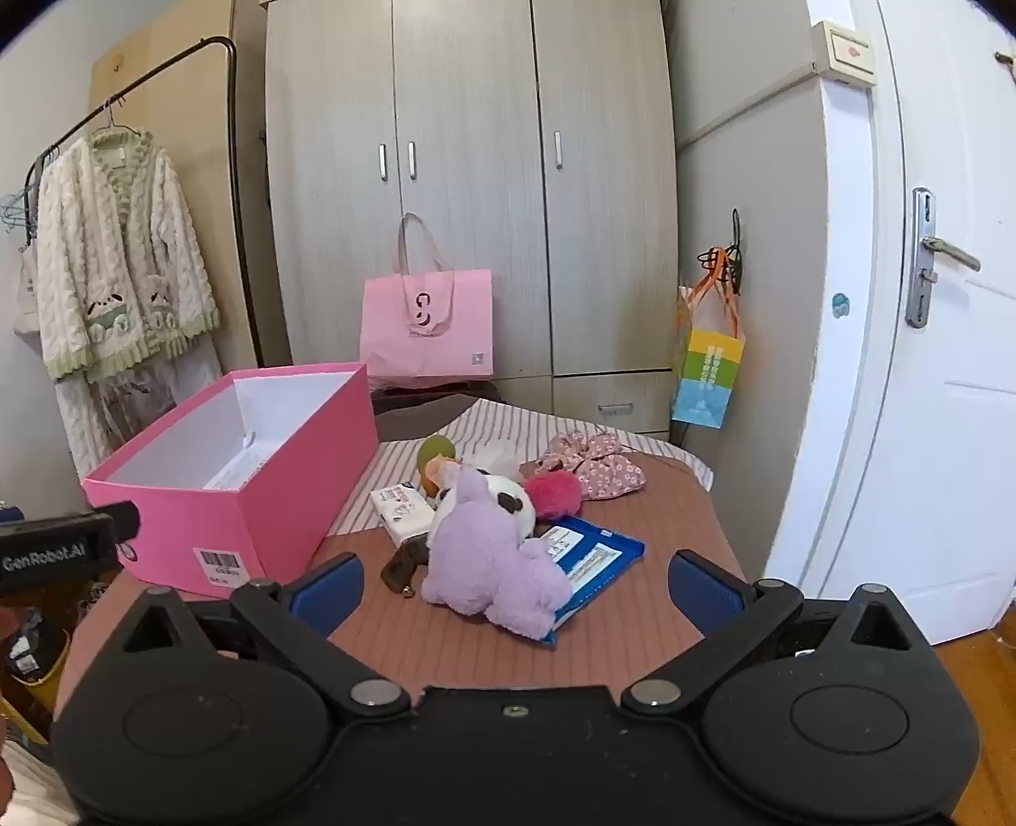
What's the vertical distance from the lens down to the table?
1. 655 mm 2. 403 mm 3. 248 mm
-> 3
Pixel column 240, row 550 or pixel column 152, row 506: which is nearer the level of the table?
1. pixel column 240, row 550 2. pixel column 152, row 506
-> 1
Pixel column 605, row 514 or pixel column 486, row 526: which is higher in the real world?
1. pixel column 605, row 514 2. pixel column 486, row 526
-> 2
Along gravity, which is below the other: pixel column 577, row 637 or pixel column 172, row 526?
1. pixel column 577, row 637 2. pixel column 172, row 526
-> 1
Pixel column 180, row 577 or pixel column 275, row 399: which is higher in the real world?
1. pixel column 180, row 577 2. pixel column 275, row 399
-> 2
